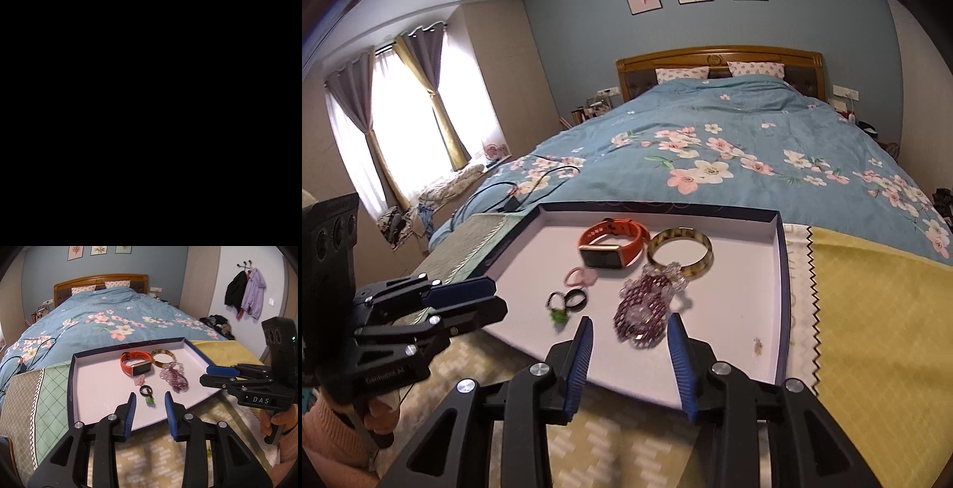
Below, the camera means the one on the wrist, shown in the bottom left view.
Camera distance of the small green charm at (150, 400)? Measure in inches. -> 7.0 in.
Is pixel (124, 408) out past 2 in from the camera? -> Yep.
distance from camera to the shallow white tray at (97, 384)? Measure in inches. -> 7.8 in.
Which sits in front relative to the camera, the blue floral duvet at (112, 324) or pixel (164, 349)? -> Pixel (164, 349).
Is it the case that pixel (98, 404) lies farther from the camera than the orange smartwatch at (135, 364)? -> Nope.
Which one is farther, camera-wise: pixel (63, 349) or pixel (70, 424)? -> Pixel (63, 349).
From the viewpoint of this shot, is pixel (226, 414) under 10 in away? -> Yep.
